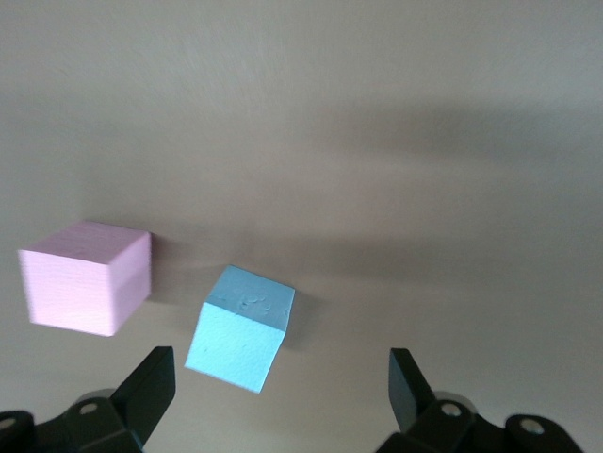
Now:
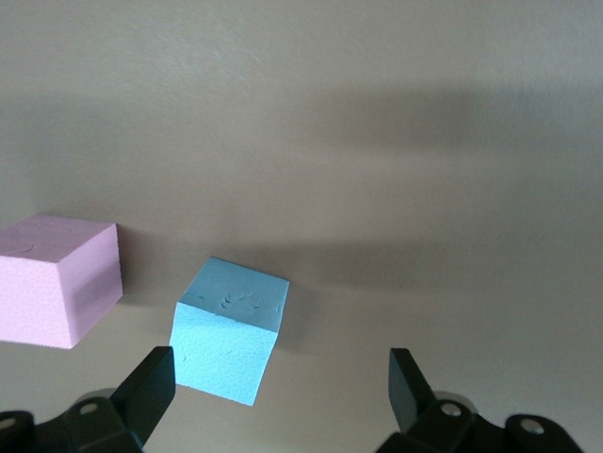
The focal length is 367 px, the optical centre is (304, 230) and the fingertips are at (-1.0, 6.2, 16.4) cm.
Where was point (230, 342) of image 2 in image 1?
[245, 337]
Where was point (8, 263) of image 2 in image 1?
[66, 263]
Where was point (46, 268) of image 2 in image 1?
[97, 268]
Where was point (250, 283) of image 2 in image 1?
[262, 289]
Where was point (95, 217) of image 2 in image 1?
[132, 225]
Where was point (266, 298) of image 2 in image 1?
[276, 302]
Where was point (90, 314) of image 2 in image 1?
[126, 308]
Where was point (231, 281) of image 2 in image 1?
[247, 287]
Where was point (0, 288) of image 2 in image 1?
[58, 282]
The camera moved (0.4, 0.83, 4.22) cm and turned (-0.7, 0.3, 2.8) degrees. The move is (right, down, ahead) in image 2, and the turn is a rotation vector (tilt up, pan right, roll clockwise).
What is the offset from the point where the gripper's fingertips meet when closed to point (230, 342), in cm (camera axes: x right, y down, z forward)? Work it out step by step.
Same point in image 1: (245, 337)
Lens distortion: small
Without the rotation = (245, 337) rotated by (0.7, -0.3, -2.8) degrees = (248, 335)
Parallax in x = 248 - 230 = 18 px
Pixels from centre = 248 - 304 = -56 px
Depth = (focal length * move right - pixels from centre * move ahead) / parallax = (367 * 0.4 - (-56) * 4.22) / 18 = (146.8 - (-236.32)) / 18 = 383.12 / 18 = 21.3 cm
Right of the camera = (x - centre x) * depth / focal length = (230 - 304) * 21.3 / 367 = -4.3 cm
Down from the camera = (y - centre y) * depth / focal length = (342 - 230) * 21.3 / 367 = 6.5 cm
Offset = (right, down, depth) - fingertips = (-4.3, 6.5, 21.3) - (-1.0, 6.2, 16.4) = (-3.3, 0.3, 4.9) cm
If I closed now, would that point be between the fingertips? no
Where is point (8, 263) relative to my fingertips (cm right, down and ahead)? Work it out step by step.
Same point in image 1: (66, 263)
Lens distortion: small
Without the rotation = (66, 263) rotated by (0.7, -0.3, -2.8) degrees = (65, 270)
Parallax in x = 65 - 8 = 57 px
Pixels from centre = 65 - 304 = -239 px
Depth = (focal length * move right - pixels from centre * move ahead) / parallax = (367 * 0.4 - (-239) * 4.22) / 57 = (146.8 - (-1008.58)) / 57 = 1155.38 / 57 = 20.3 cm
Right of the camera: about -16.6 cm
Down from the camera: about 1.9 cm
Offset = (right, down, depth) - fingertips = (-16.6, 1.9, 20.3) - (-1.0, 6.2, 16.4) = (-15.6, -4.3, 3.9) cm
If I closed now, would that point be between the fingertips? no
